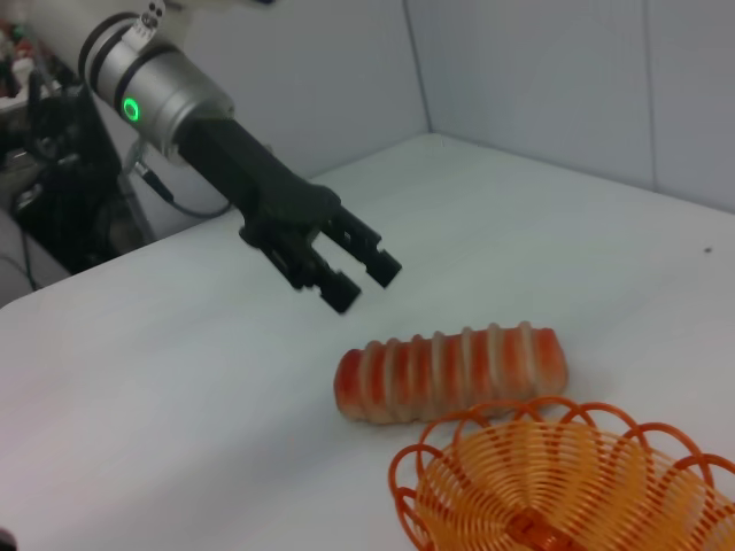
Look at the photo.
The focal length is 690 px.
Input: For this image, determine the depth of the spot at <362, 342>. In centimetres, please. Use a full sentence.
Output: Along the camera's viewing axis, the spot at <362, 342> is 54.0 cm out.
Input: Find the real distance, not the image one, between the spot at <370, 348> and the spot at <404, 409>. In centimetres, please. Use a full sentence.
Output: A string stretched from the spot at <370, 348> to the spot at <404, 409> would measure 5.1 cm.
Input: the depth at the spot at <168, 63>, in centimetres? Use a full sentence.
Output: Along the camera's viewing axis, the spot at <168, 63> is 38.5 cm out.
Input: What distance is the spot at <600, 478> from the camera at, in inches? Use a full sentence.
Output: Along the camera's viewing axis, the spot at <600, 478> is 13.6 in out.
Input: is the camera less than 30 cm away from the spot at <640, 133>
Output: No
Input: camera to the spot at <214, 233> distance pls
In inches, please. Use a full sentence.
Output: In camera coordinates, the spot at <214, 233> has a depth of 33.9 in.
